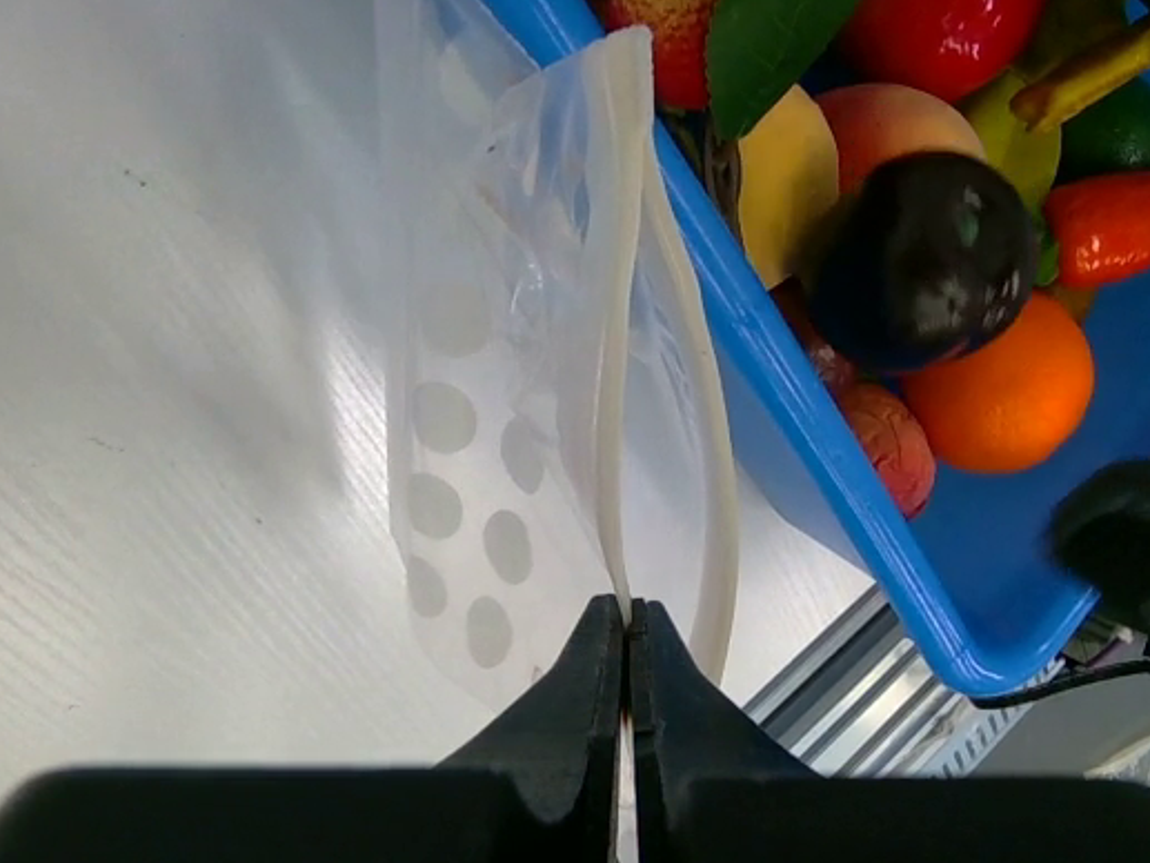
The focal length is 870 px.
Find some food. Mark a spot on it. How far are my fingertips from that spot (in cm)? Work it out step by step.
Where the fingertips would meet: pixel (632, 616), depth ~ 14.9 cm
Food: pixel (1004, 405), depth ~ 32.4 cm
Ahead = object depth - fingertip depth = 32.4 - 14.9 = 17.5 cm
Right of the fingertips ~ 13.7 cm
Down from the fingertips ~ -5.6 cm
Total distance = sqrt(ahead**2 + right**2 + down**2) = sqrt(17.5**2 + 13.7**2 + (-5.6)**2) = 22.9 cm
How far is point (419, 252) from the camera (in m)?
0.281
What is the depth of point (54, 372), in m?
0.245
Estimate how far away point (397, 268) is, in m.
0.285
